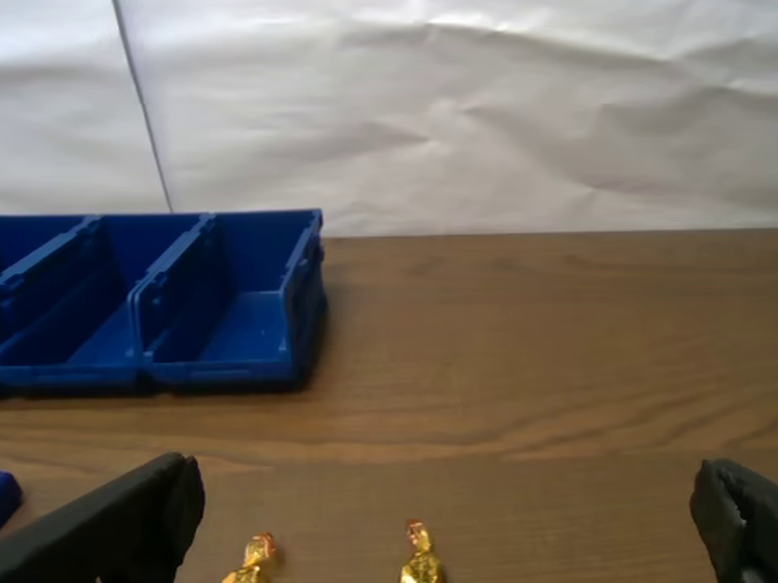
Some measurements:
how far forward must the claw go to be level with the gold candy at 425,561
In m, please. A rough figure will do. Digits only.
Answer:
0.09
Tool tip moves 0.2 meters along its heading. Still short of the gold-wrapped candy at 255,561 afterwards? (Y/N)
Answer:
N
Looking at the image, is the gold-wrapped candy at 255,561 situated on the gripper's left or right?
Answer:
left
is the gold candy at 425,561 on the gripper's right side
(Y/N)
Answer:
N
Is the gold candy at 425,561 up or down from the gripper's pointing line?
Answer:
down
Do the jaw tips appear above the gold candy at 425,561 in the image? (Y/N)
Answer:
Y
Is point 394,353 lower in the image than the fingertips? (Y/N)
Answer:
N
